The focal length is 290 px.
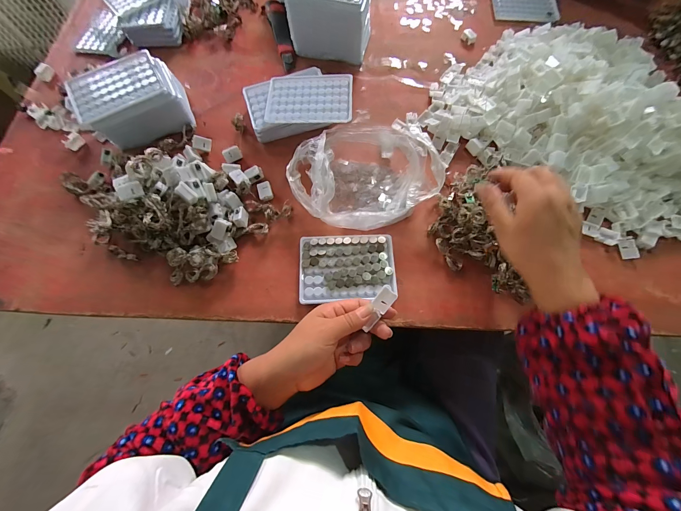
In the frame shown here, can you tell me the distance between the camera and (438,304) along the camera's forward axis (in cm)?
39.2

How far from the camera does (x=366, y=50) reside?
55.4 centimetres

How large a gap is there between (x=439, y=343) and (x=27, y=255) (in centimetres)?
62.9

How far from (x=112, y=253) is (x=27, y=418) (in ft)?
2.635

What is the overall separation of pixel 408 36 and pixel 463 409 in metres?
0.666

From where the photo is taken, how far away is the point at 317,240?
409 mm

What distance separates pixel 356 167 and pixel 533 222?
272 millimetres

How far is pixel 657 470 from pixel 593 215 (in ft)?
1.114

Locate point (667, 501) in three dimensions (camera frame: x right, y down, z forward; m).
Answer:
(0.242, 0.182, 0.216)

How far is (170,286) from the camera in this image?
0.403m

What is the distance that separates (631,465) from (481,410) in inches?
7.78

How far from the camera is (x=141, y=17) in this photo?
1.759 ft

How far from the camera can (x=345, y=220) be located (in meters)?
0.407

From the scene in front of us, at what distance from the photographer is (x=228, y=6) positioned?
583 mm

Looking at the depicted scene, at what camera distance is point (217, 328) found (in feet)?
2.903

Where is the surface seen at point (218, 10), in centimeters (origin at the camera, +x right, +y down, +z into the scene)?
(-24.1, -48.3, 57.3)

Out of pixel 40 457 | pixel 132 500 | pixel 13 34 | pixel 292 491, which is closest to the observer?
pixel 132 500

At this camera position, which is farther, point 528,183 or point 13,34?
point 13,34

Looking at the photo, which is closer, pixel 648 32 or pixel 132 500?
pixel 132 500

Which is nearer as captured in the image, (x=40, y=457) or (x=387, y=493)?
(x=387, y=493)

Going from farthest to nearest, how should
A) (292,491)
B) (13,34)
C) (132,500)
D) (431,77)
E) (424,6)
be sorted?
(13,34) → (424,6) → (431,77) → (292,491) → (132,500)

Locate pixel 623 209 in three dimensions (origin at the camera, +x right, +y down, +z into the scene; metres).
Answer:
(0.414, -0.067, 0.426)

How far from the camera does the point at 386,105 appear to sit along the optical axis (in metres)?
0.516
